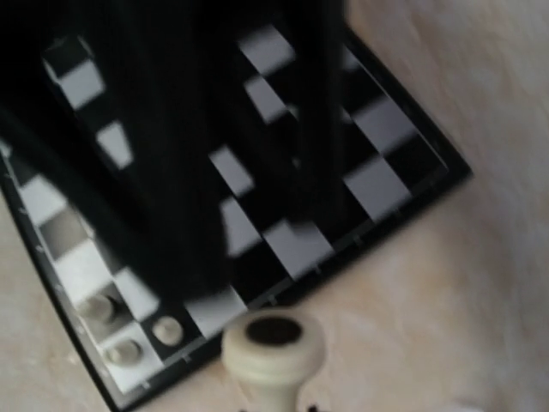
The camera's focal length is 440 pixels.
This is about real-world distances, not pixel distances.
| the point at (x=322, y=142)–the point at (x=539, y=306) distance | 0.25 meters |
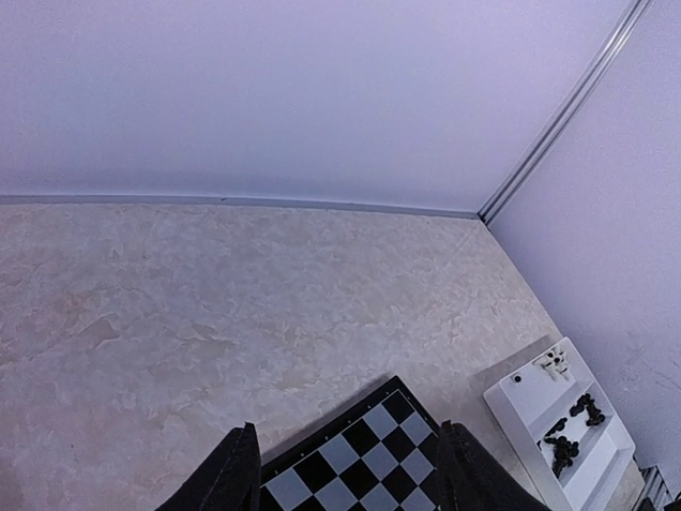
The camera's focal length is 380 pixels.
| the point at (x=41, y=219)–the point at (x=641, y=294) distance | 1.01 meters |
